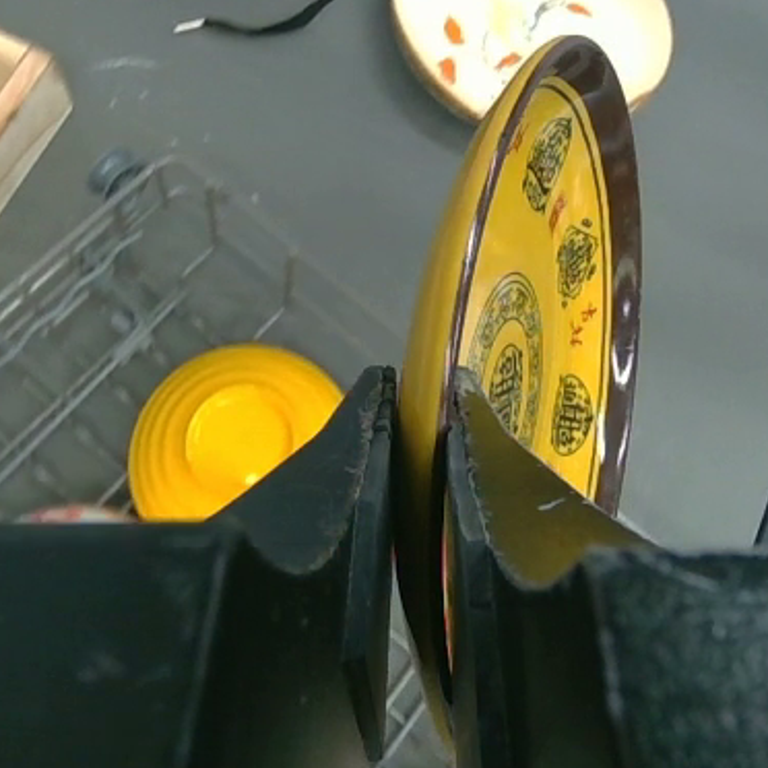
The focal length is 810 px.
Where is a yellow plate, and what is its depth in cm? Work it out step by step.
Location: (240, 407)
Edge pixels: (133, 494), (299, 358)
Apparent size = √((299 - 133)² + (494 - 358)²) = 215 px
True size ≈ 11.2 cm
Depth = focal length × true size / apparent size = 810 × 11.2 / 215 = 42.2 cm
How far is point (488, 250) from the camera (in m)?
0.171
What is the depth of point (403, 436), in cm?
11.3
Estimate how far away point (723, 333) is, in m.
0.535
